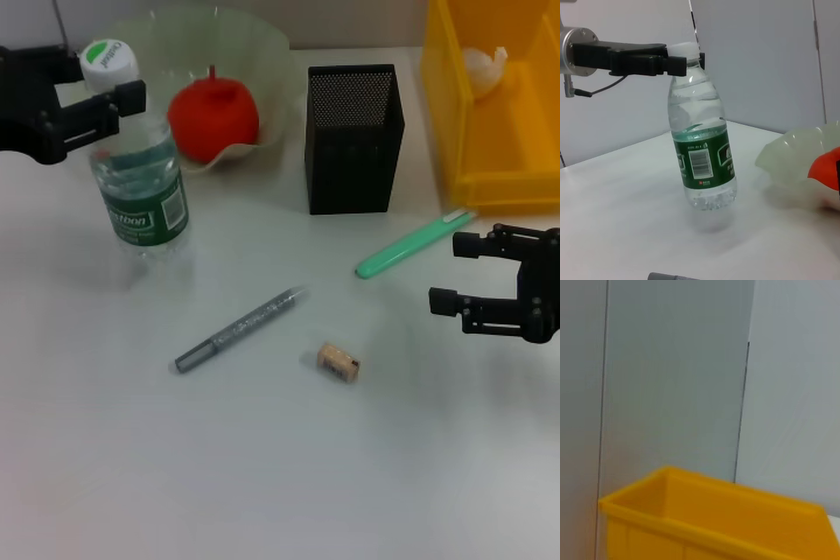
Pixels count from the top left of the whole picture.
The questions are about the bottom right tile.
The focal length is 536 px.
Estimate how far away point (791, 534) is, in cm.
55.9
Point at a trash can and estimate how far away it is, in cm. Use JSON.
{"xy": [719, 546], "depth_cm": 46.1}
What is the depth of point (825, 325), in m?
0.82
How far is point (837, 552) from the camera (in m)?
0.54
